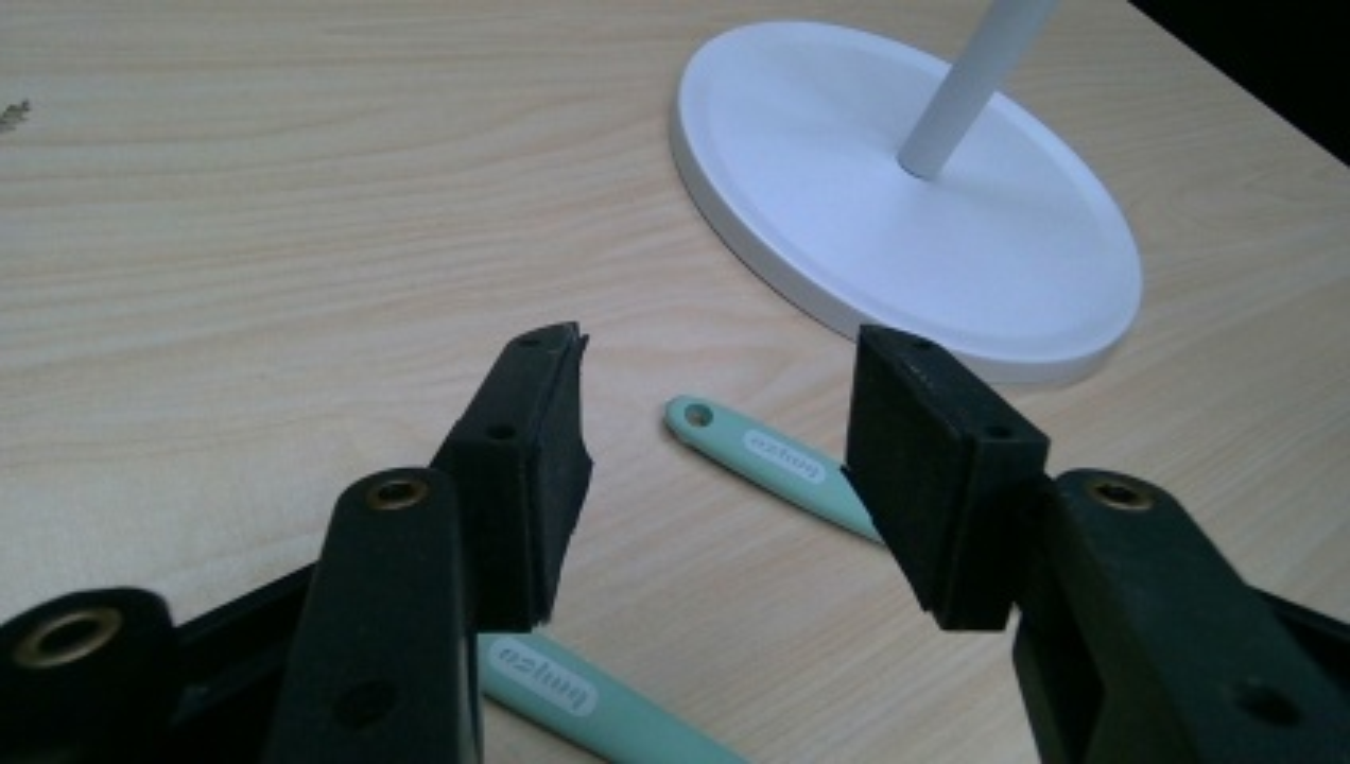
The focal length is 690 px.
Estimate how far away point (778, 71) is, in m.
0.305
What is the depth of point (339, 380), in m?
0.176
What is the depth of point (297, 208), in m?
0.204
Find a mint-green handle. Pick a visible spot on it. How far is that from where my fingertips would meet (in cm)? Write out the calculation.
Where the fingertips would meet: pixel (736, 394), depth ≈ 11.2 cm
Mint-green handle: pixel (743, 444), depth ≈ 18.9 cm
Forward = object depth − fingertip depth = 18.9 − 11.2 = 7.7 cm
Right of the fingertips ≈ 0.9 cm
Down from the fingertips ≈ 1.5 cm
Straight-line distance = √(forward² + right² + down²) = √(7.7² + 0.9² + 1.5²) = 7.9 cm
